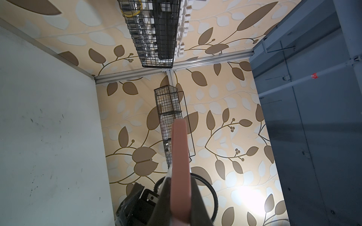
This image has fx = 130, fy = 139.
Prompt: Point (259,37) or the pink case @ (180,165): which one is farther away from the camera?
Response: point (259,37)

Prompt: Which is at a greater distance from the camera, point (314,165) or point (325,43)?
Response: point (314,165)

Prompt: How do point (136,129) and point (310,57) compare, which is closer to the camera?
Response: point (136,129)

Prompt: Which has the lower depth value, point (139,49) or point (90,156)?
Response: point (139,49)

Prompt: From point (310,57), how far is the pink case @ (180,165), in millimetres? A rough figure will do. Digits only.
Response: 3254

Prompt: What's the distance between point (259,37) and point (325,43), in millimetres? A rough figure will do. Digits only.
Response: 2392

